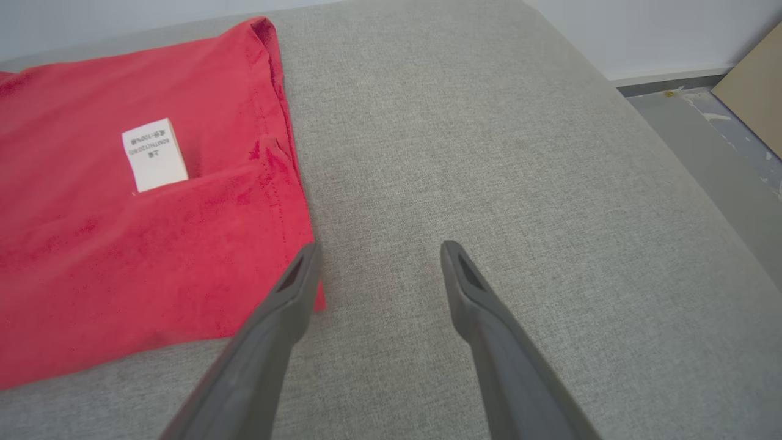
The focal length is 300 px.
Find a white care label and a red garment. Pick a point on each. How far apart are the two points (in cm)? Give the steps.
White care label: pixel (153, 151), depth: about 14.8 cm
Red garment: pixel (142, 271), depth: about 14.0 cm
Difference in the image plane: about 5.9 cm
Depth difference = 14.8 - 14.0 = 0.8 cm
Straight-line distance = sqrt(difference in the image plane^2 + depth difference^2) = sqrt(5.9^2 + 0.8^2) = 6.0 cm
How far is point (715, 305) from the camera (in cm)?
15.5
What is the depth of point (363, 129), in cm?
19.0
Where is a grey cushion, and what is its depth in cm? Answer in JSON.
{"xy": [473, 142], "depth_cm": 19.2}
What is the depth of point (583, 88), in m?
0.234
